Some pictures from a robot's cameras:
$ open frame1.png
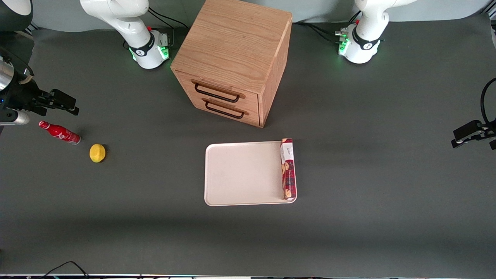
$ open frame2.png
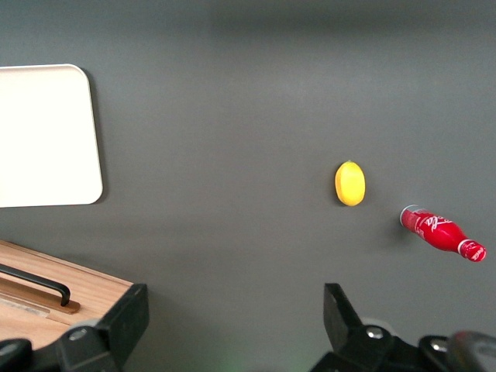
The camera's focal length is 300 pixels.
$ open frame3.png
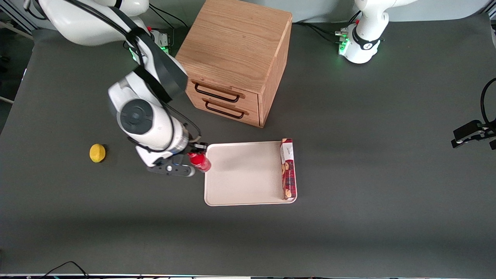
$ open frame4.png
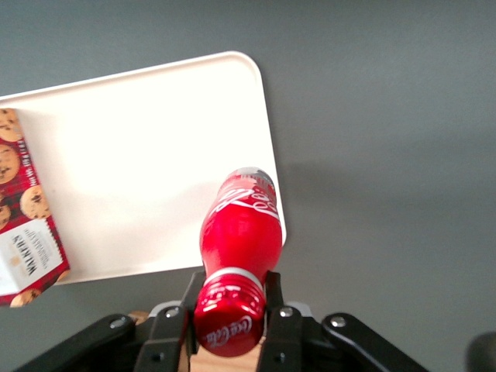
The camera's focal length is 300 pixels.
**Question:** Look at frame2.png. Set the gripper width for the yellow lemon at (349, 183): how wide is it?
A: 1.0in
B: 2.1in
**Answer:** B: 2.1in

